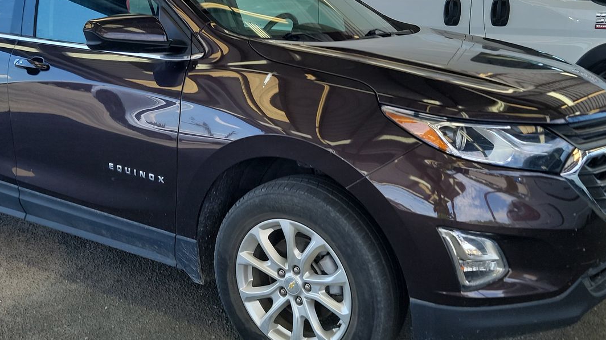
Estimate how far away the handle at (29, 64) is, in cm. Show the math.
Endpoints: (13, 64), (49, 65)
Actual size ≈ 16.1 cm
Apparent size = √((49 − 13)² + (65 − 64)²) = 36 px
Focal length ≈ 630 px
Depth = focal length × actual size / apparent size = 630 × 16.1 / 36 = 281.8 cm
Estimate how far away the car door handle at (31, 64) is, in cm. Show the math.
Endpoints: (13, 65), (49, 66)
Actual size ≈ 16.0 cm
Apparent size = √((49 − 13)² + (66 − 65)²) = 36 px
Depth = focal length × actual size / apparent size = 630 × 16.0 / 36 = 280.0 cm
